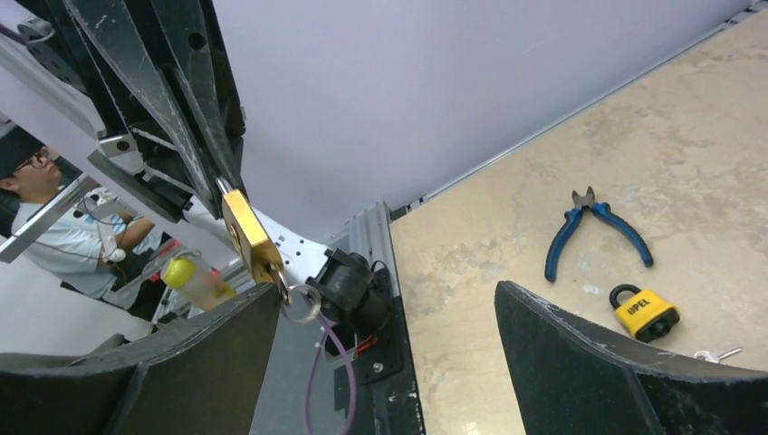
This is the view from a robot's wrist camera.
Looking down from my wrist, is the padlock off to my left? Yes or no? no
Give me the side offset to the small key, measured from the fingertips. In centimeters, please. right 31.1
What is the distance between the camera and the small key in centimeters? 35.5
